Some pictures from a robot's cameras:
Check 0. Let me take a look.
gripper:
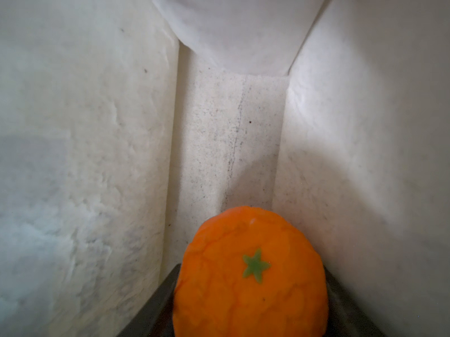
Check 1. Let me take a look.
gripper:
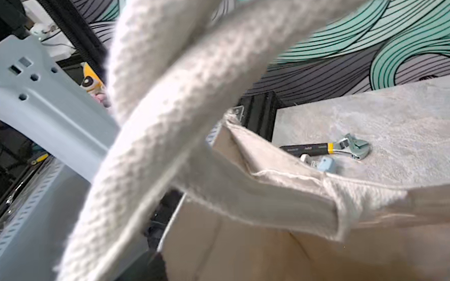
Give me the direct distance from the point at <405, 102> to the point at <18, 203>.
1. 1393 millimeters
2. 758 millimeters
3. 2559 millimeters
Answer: 2. 758 millimeters
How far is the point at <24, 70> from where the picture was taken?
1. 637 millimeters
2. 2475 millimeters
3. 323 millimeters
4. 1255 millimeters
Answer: 3. 323 millimeters
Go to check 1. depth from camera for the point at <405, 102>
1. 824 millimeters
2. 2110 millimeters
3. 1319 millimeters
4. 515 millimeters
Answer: 4. 515 millimeters
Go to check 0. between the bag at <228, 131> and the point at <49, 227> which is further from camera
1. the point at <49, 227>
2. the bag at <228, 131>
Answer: 2. the bag at <228, 131>
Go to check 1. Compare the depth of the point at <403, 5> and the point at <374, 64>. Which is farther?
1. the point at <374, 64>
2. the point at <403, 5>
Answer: 1. the point at <374, 64>
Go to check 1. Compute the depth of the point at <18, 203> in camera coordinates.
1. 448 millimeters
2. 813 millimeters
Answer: 2. 813 millimeters
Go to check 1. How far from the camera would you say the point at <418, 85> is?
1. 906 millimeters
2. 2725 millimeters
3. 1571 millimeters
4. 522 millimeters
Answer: 4. 522 millimeters
